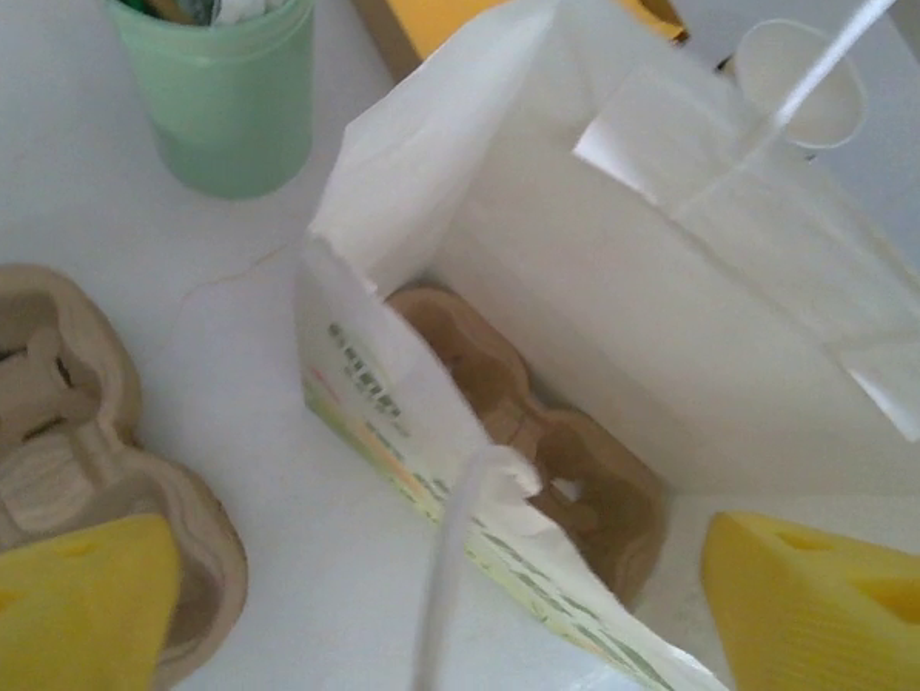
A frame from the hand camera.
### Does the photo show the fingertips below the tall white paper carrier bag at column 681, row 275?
Yes.

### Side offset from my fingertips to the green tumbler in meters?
0.103 m to the left, roughly.

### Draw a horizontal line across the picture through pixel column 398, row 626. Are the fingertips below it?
No.

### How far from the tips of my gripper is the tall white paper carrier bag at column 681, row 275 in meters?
0.169 m from the fingertips.

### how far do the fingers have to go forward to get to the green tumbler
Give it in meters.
Estimated 0.250 m.

